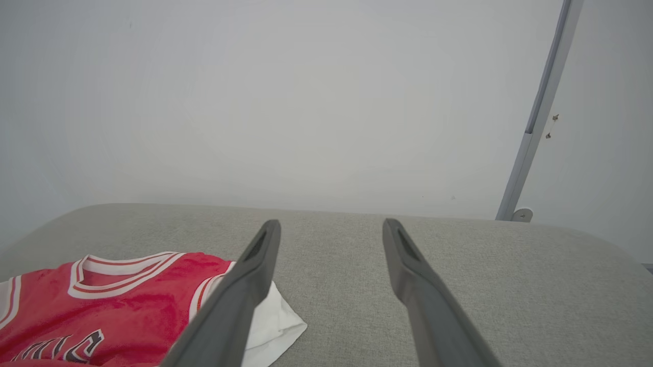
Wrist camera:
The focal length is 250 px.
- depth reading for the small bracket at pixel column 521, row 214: 0.636 m
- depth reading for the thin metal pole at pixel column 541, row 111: 0.520 m
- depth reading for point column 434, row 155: 0.538 m
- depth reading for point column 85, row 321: 0.259 m
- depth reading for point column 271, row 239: 0.096 m
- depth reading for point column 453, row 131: 0.511 m
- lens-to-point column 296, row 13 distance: 0.455 m
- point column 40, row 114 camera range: 0.630 m
